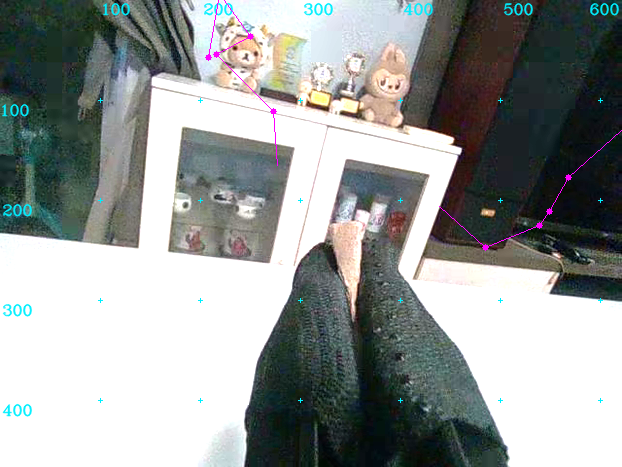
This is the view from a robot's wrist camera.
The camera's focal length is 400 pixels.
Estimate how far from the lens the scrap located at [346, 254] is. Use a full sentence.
The camera is separated from the scrap located at [346, 254] by 8.1 cm.

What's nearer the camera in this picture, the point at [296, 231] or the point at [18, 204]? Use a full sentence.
The point at [296, 231] and the point at [18, 204] differ in depth, and the closer of them is the point at [296, 231].

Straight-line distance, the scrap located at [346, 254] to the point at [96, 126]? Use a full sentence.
Between the scrap located at [346, 254] and the point at [96, 126], the distance is 123.0 cm.

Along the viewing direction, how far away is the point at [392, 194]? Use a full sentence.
Seen from the camera, the point at [392, 194] lies at a depth of 105.2 cm.

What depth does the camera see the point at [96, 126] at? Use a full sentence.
In this image, the depth of the point at [96, 126] is roughly 110.3 cm.

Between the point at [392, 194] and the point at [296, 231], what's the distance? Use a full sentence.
Taking depth into account, the point at [392, 194] and the point at [296, 231] are 28.4 cm apart.

